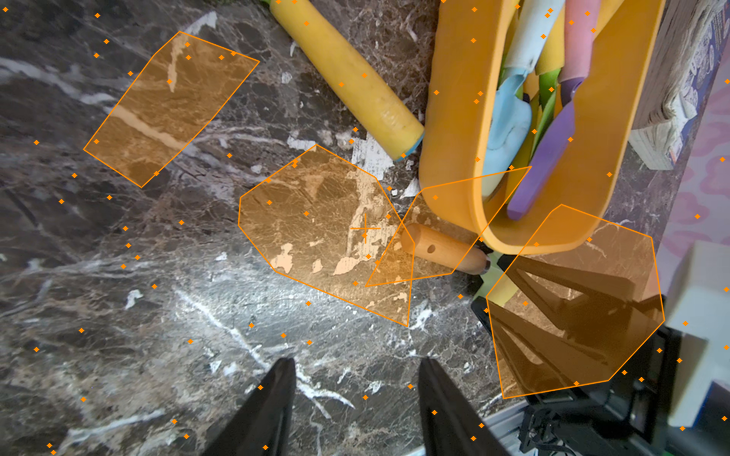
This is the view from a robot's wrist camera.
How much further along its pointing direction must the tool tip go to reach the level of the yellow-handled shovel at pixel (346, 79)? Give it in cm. 9.2
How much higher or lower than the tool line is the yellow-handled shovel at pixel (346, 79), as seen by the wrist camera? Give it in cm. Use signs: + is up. +9.2
